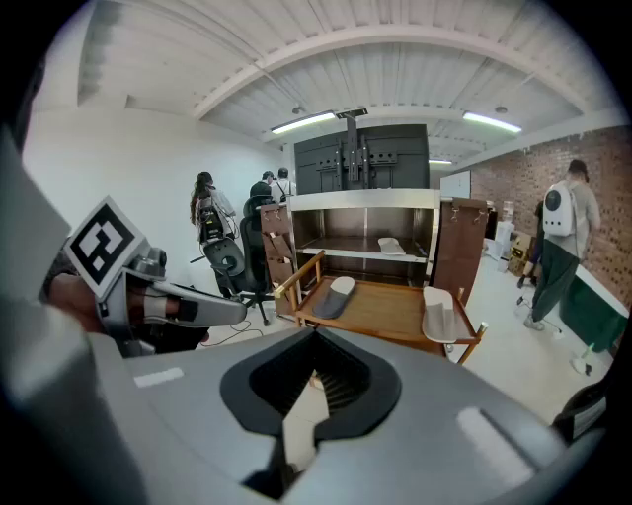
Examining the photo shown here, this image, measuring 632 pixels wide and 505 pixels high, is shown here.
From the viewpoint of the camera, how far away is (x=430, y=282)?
0.67 meters

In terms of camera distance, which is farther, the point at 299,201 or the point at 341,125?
the point at 341,125

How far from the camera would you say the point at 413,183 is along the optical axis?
3.309ft

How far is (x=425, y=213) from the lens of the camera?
2.321ft

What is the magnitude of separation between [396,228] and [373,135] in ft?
2.63

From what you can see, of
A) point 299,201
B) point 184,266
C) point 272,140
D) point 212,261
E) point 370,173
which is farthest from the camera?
point 272,140

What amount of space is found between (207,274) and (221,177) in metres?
1.75

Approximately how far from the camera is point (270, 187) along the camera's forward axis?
8.004 ft

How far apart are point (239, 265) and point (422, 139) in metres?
2.04

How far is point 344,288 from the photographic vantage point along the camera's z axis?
639mm

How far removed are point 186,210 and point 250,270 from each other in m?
1.74

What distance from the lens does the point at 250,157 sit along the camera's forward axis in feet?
9.13

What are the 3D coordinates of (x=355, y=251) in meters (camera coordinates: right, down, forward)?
(0.214, -0.008, 0.802)

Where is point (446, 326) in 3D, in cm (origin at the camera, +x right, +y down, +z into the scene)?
(39.2, 22.6, 33.7)

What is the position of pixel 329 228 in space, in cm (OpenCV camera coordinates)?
(10.5, -20.5, 125.1)

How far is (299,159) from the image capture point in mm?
1373

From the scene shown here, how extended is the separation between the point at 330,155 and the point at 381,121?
231.9cm

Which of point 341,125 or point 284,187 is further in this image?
point 341,125

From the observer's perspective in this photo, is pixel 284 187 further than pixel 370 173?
Yes

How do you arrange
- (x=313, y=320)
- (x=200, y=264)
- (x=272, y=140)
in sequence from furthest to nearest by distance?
1. (x=272, y=140)
2. (x=200, y=264)
3. (x=313, y=320)

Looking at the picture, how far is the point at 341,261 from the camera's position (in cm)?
129.6

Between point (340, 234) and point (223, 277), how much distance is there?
1253mm

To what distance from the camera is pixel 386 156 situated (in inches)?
37.86
